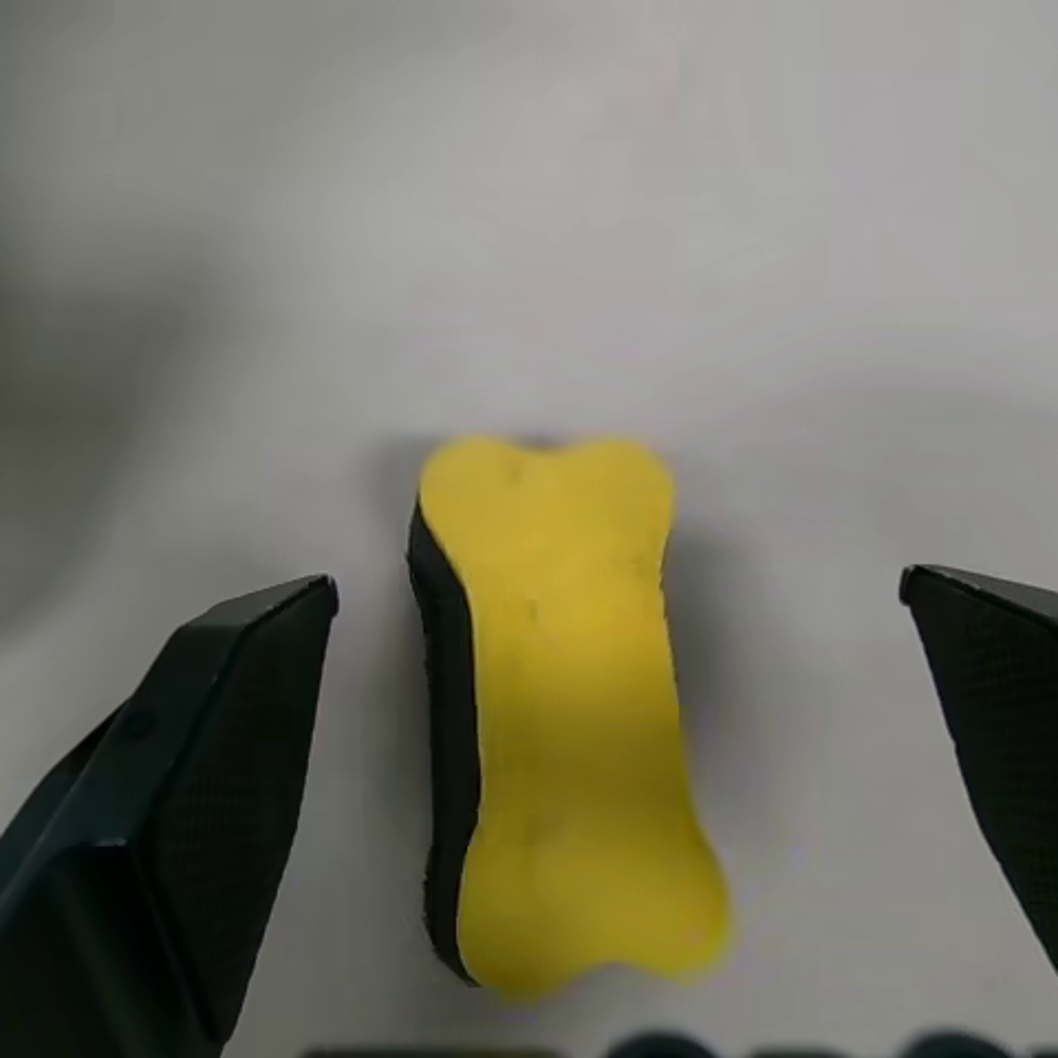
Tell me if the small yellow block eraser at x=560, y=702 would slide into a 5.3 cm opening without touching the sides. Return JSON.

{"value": true}

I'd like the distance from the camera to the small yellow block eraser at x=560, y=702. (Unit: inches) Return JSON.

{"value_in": 4.2}

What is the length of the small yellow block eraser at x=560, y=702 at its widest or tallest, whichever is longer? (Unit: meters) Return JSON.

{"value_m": 0.065}

